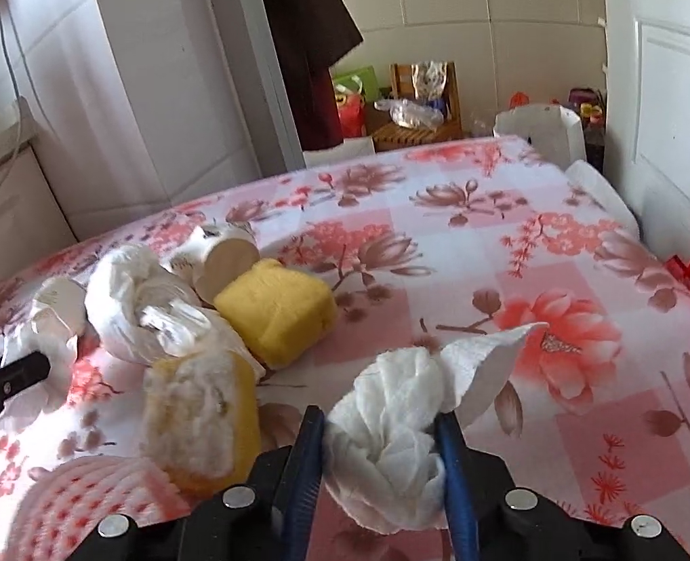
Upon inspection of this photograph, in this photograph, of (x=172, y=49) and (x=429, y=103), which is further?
(x=429, y=103)

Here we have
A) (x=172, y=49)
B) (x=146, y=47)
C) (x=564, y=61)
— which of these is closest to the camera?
(x=146, y=47)

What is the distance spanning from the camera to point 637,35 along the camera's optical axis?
2.726 feet

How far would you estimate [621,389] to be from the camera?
16.6 centimetres

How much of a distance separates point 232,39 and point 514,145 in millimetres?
432

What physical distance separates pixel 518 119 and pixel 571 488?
58.72 inches

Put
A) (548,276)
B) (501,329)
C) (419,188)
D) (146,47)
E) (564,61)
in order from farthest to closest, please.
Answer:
(564,61) > (146,47) > (419,188) > (548,276) > (501,329)

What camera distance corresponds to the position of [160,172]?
49.5 centimetres

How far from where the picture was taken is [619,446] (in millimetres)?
144

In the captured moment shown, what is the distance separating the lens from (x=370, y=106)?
182.6 cm

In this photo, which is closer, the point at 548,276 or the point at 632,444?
the point at 632,444

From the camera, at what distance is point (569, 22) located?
1465 mm

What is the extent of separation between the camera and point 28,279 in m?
0.47

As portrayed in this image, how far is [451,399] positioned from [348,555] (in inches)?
3.17

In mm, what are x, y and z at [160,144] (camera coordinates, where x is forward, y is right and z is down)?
(487, -241, -180)

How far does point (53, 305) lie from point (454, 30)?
2.04 meters

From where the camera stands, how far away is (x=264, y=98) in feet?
1.94

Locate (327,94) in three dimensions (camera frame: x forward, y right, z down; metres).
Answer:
(0.761, -0.039, -0.364)

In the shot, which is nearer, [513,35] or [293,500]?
[293,500]

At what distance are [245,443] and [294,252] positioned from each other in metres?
0.19

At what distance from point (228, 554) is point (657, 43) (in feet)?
4.22

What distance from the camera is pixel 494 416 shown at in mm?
176

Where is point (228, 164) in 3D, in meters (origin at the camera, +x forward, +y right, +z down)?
(0.605, -0.179, -0.178)
